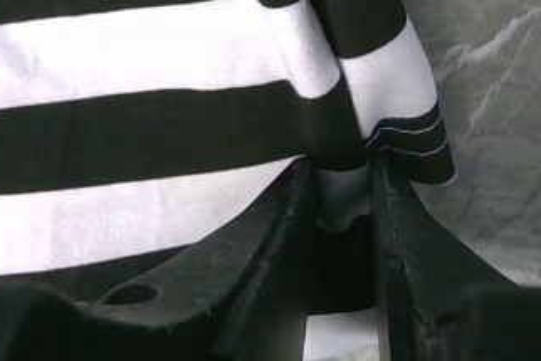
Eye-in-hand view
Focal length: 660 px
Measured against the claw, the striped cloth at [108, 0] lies left.
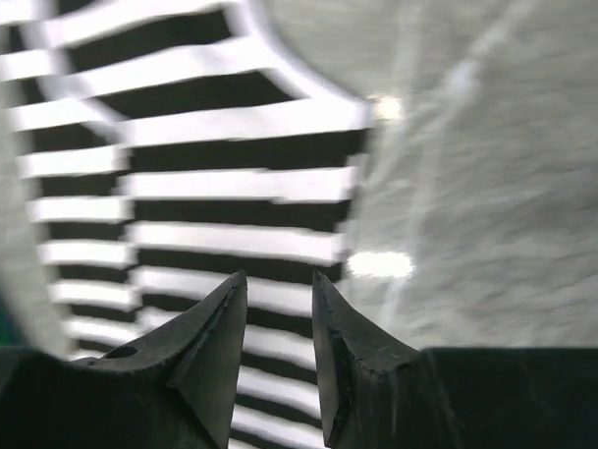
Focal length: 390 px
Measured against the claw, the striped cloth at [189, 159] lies left.
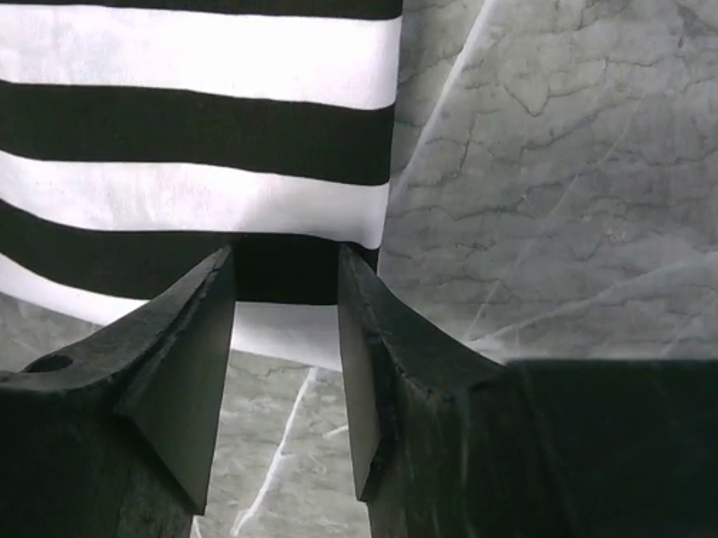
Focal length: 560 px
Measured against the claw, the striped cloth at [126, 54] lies left.
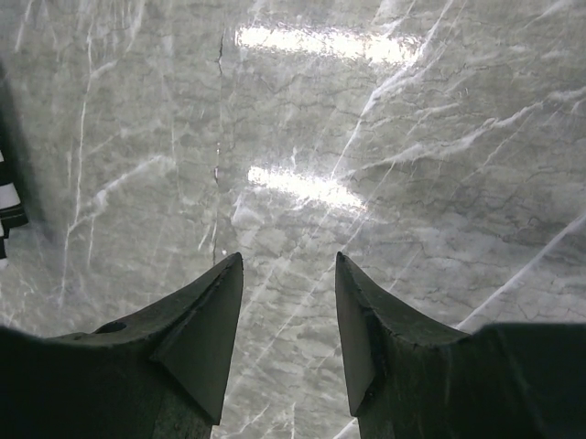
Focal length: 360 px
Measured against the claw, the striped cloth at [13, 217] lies left.
